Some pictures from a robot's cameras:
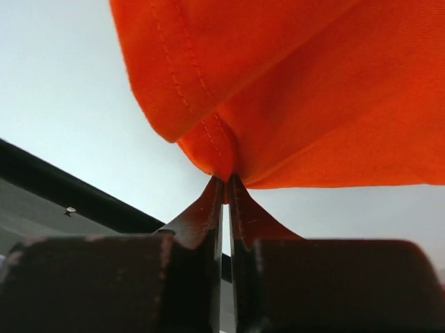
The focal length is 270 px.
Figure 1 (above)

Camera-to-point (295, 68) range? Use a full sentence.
From the look of it, point (295, 68) is 0.110 m from the camera.
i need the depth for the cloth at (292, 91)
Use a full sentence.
Looking through the camera, the cloth at (292, 91) is about 0.117 m away.
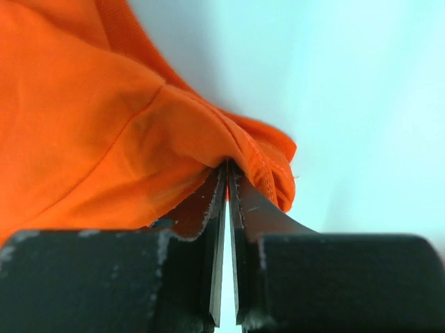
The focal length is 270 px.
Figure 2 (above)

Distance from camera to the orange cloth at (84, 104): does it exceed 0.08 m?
Yes.
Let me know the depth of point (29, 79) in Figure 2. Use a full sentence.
The z-distance from the camera to point (29, 79) in Figure 2 is 0.135 m.
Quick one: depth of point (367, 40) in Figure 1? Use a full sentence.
The distance between the lens and point (367, 40) in Figure 1 is 0.099 m.
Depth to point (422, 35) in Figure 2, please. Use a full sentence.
Measured from the camera, point (422, 35) in Figure 2 is 0.151 m away.
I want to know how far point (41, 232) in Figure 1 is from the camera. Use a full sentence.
Point (41, 232) in Figure 1 sits 0.209 m from the camera.
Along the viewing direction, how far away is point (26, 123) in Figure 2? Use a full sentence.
Measured from the camera, point (26, 123) in Figure 2 is 0.142 m away.
